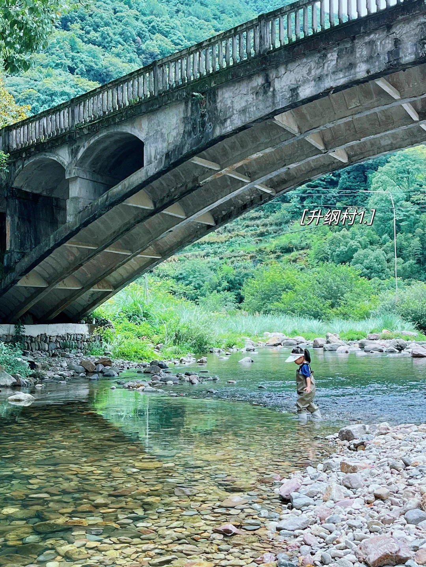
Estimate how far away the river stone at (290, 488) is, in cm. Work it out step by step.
Opposite edges: (300, 479), (282, 498)
True span ≈ 22.2 cm
Span in pixels = sqrt((300 - 282)^2 + (498 - 479)^2) = 26 px
Focal length ≈ 540 px
Depth = focal length * true span / span in pixels = 540 * 22.2 / 26 = 461.1 cm
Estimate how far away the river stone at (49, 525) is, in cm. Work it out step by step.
Opposite edges: (34, 530), (69, 525)
True span ≈ 25.8 cm
Span in pixels = sqrt((69 - 34)^2 + (530 - 525)^2) = 35 px
Depth = focal length * true span / span in pixels = 540 * 25.8 / 35 = 398.1 cm
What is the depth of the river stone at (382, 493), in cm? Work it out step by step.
Opposite edges: (373, 493), (390, 493)
True span ≈ 13.0 cm
Span in pixels = 390 - 373 = 17 px
Depth = focal length * true span / span in pixels = 540 * 13.0 / 17 = 412.9 cm
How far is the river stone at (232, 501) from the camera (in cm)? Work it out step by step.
Opposite edges: (222, 501), (247, 502)
True span ≈ 21.3 cm
Span in pixels = sqrt((247 - 222)^2 + (502 - 501)^2) = 25 px
Depth = focal length * true span / span in pixels = 540 * 21.3 / 25 = 460.1 cm
